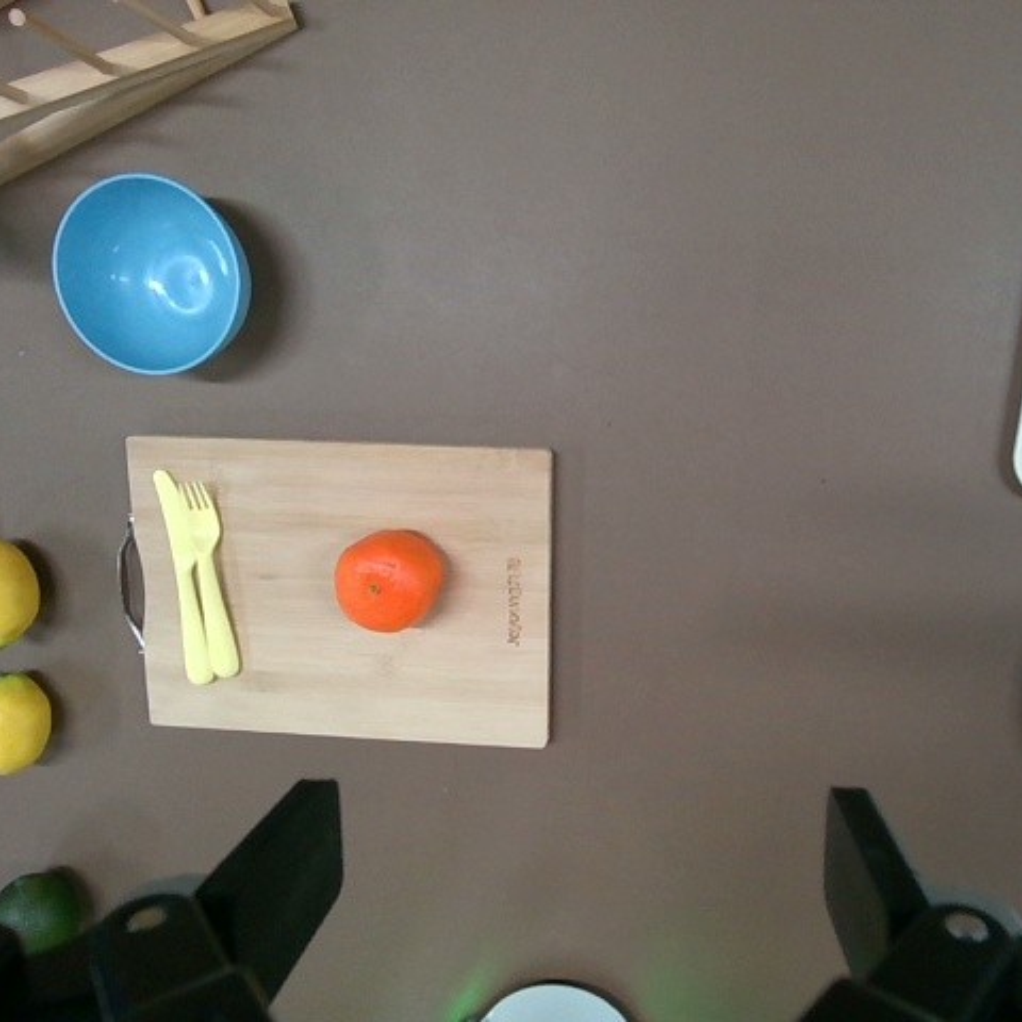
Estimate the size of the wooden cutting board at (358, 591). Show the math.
True span ≈ 32.6 cm
Opposite edges: (143, 585), (549, 598)
Span in pixels = sqrt((549 - 143)^2 + (598 - 585)^2) = 406 px
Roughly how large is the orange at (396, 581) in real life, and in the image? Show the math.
True span ≈ 7.6 cm
Opposite edges: (335, 581), (443, 581)
Span in pixels = 443 - 335 = 108 px
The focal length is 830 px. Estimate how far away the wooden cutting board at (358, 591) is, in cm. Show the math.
Distance from the camera = focal length * true span / span in pixels = 830 * 32.6 / 406 = 66.6 cm
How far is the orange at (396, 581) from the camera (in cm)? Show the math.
Distance from the camera = focal length * true span / span in pixels = 830 * 7.6 / 108 = 58.4 cm
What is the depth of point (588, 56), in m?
0.578
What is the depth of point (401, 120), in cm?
59.1
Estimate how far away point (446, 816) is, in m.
0.687
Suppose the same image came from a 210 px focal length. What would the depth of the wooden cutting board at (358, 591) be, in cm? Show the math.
Distance from the camera = focal length * true span / span in pixels = 210 * 32.6 / 406 = 16.9 cm
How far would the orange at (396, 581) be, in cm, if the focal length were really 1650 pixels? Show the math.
Distance from the camera = focal length * true span / span in pixels = 1650 * 7.6 / 108 = 116.1 cm
